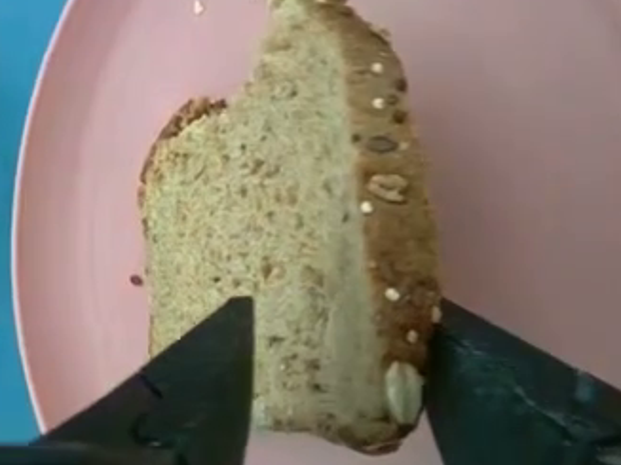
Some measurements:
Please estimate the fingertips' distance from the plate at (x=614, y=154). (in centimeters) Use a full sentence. Right now, the plate at (x=614, y=154) is 5.8 centimeters from the gripper tips.
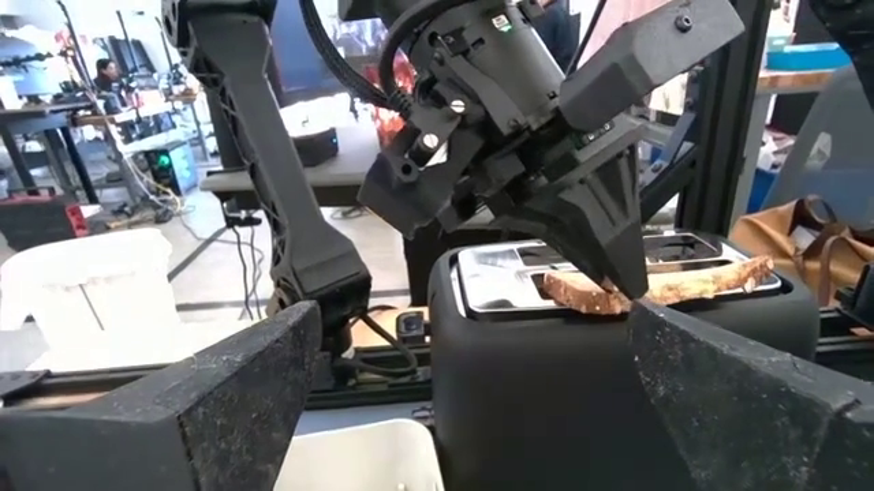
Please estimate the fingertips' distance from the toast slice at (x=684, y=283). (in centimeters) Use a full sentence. Right now, the toast slice at (x=684, y=283) is 18.6 centimeters from the gripper tips.
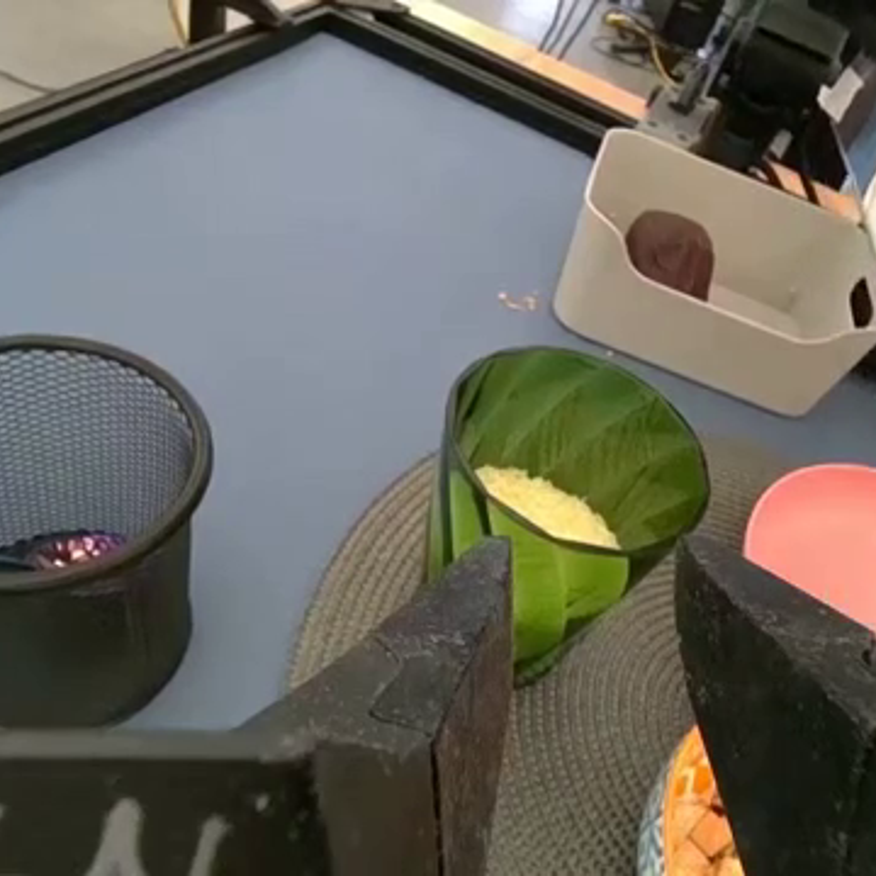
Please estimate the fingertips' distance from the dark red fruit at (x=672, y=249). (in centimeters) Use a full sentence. Right now, the dark red fruit at (x=672, y=249) is 40.6 centimeters from the gripper tips.
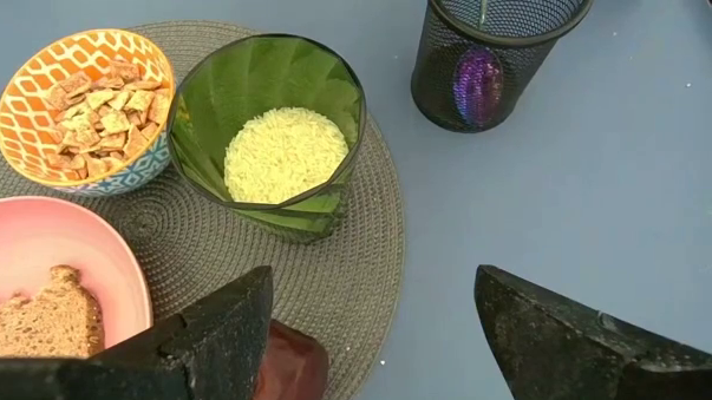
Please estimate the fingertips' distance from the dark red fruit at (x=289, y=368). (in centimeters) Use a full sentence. Right now, the dark red fruit at (x=289, y=368) is 8.3 centimeters from the gripper tips.
